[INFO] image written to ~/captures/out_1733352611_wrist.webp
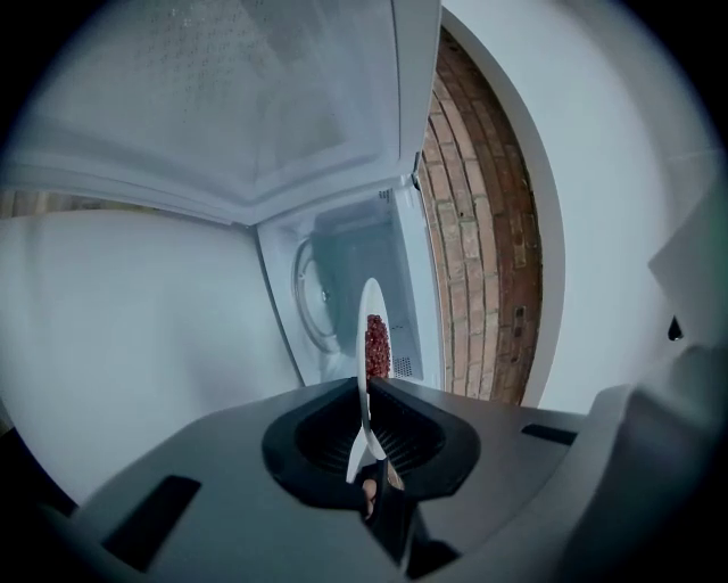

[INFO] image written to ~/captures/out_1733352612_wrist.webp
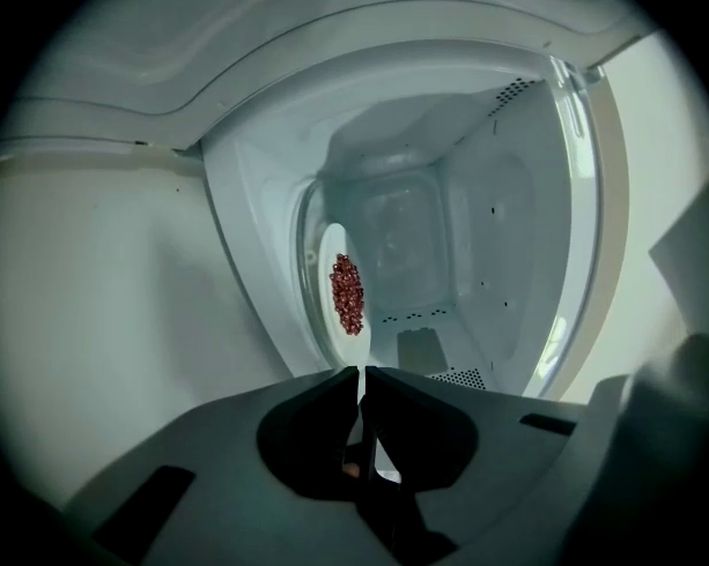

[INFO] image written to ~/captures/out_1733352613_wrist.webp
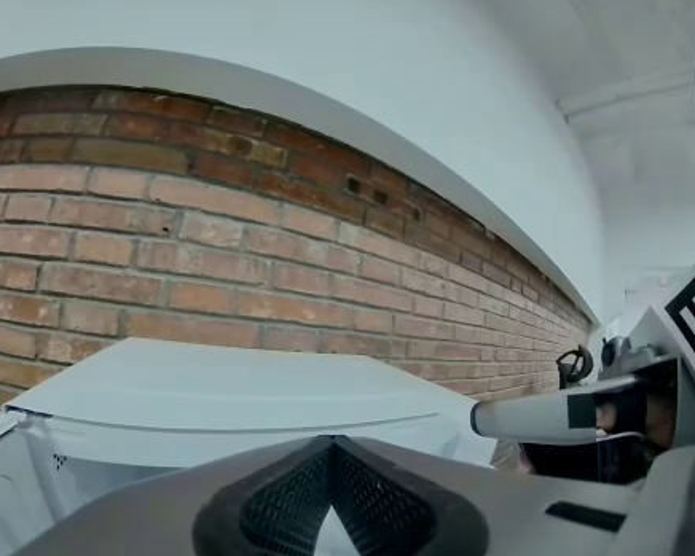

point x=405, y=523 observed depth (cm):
5.0
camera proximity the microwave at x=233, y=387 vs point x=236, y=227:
microwave at x=233, y=387
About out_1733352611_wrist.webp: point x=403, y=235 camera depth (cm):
20.6
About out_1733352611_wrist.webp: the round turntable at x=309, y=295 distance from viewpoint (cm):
30.5
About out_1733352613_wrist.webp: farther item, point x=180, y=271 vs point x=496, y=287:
point x=496, y=287
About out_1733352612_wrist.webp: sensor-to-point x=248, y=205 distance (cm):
8.5
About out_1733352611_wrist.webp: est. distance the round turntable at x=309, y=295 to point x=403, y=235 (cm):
19.3
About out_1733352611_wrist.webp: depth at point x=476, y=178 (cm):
40.6
